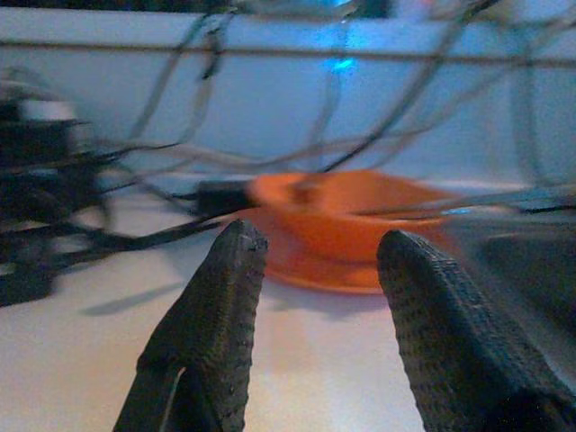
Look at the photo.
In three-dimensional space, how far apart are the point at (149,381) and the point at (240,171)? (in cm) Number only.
44.7
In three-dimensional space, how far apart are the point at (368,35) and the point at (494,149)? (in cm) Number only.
22.7
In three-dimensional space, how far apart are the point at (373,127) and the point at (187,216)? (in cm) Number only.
26.1
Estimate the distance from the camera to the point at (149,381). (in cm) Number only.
5.8
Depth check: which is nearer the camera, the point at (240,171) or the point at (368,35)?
point at (368,35)
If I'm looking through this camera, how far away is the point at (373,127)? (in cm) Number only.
46.5
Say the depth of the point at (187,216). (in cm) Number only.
43.3
